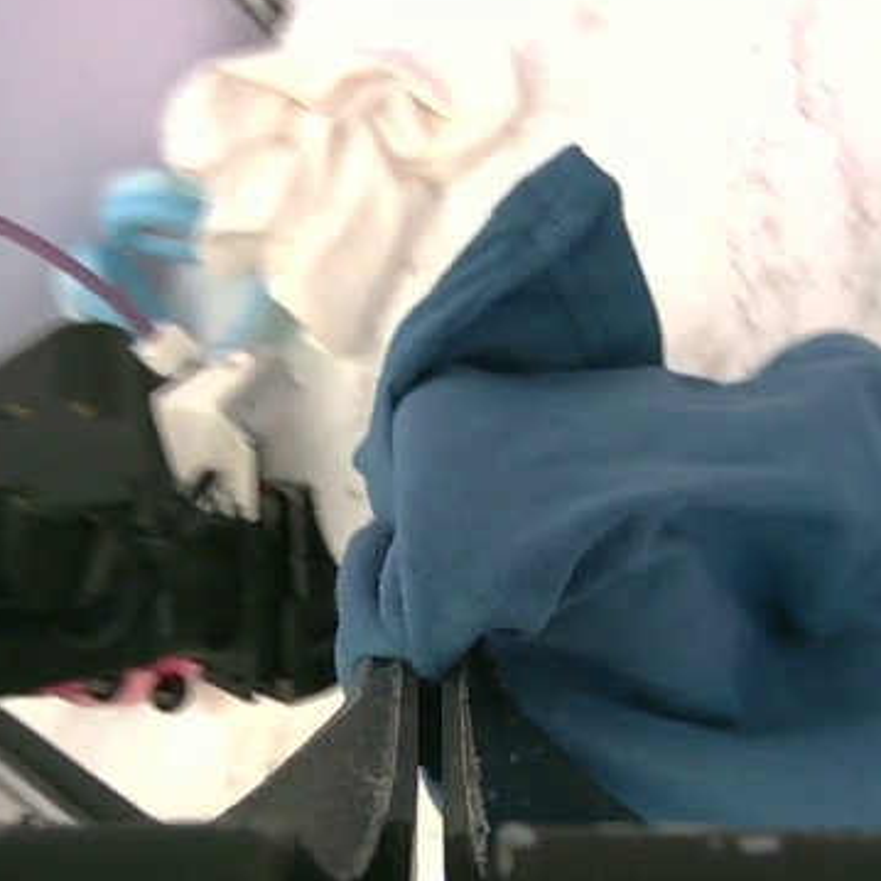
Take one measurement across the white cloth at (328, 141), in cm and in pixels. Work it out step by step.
Physical span ≈ 18.9 cm
Opposite edges: (207, 62), (433, 210)
Span in pixels = √((433 - 207)² + (210 - 62)²) = 270 px
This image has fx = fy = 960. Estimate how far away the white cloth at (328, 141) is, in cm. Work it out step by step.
Distance = focal length · physical span / span in pixels = 960 · 18.9 / 270 = 67.2 cm
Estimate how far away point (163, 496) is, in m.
0.350
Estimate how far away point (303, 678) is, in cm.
43.1
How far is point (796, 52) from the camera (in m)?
0.621
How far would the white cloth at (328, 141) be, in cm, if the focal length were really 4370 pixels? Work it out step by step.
Distance = focal length · physical span / span in pixels = 4370 · 18.9 / 270 = 305.9 cm
